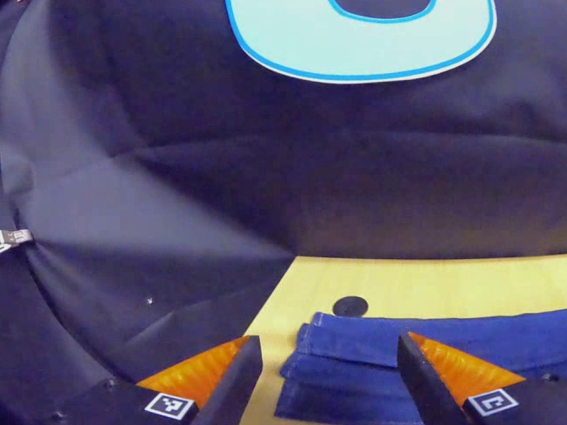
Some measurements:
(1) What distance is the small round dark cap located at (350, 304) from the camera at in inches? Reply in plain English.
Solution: I'd estimate 16.3 in.
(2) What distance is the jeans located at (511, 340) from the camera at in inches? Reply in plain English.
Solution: I'd estimate 9.3 in.
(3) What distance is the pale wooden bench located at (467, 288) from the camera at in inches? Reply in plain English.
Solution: I'd estimate 14.5 in.
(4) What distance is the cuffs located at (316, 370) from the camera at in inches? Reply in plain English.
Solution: I'd estimate 11.7 in.
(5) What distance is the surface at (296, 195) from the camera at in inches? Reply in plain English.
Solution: I'd estimate 16.8 in.
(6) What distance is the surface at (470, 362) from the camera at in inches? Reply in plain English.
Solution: I'd estimate 3.6 in.
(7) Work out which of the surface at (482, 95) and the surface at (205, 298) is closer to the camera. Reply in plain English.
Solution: The surface at (482, 95) is closer.
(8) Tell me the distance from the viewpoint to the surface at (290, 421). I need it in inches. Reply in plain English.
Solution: 9.2 in, roughly.
